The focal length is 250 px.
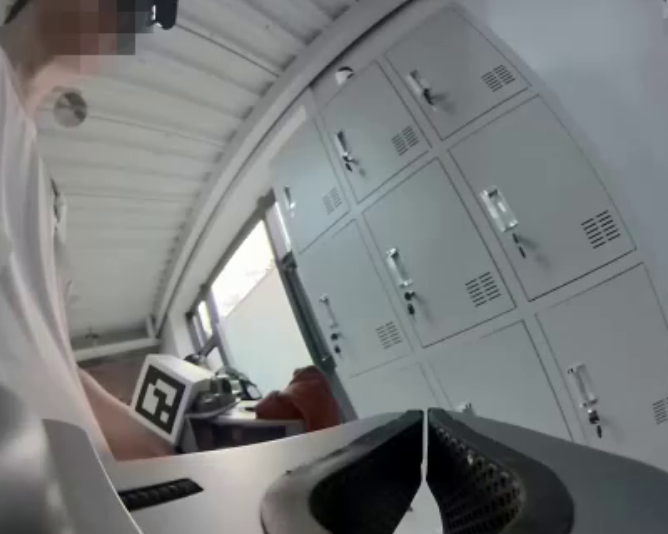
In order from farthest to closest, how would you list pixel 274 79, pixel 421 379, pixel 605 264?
pixel 274 79, pixel 421 379, pixel 605 264

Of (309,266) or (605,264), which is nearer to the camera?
(605,264)

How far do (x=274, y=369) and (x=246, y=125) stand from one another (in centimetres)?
212.0

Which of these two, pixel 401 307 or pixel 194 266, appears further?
pixel 194 266

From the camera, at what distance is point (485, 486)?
51mm

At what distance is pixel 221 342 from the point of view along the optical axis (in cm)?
325.6

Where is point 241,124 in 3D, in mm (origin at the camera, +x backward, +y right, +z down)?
(-1991, -792, -1130)

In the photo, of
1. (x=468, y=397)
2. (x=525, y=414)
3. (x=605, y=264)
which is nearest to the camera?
(x=605, y=264)

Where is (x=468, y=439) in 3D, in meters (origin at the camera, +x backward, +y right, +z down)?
(-0.064, 0.041, 0.058)

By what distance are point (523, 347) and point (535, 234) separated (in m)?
0.255

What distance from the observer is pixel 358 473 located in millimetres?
63

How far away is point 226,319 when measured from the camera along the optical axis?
10.233 ft

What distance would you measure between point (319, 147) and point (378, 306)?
57.1cm

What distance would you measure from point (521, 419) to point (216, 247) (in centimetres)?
313.0

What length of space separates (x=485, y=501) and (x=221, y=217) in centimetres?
279.4

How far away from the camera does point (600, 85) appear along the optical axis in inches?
20.47

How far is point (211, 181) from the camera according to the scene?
2.320m

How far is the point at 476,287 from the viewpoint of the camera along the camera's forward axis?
19.78 inches

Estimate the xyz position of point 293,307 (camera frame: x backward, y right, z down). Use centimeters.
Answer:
(-210.0, -33.6, 32.4)

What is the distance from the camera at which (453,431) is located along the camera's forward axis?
0.233 ft

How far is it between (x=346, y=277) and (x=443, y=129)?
0.491 meters

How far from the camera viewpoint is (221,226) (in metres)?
2.650

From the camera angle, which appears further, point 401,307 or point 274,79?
point 274,79
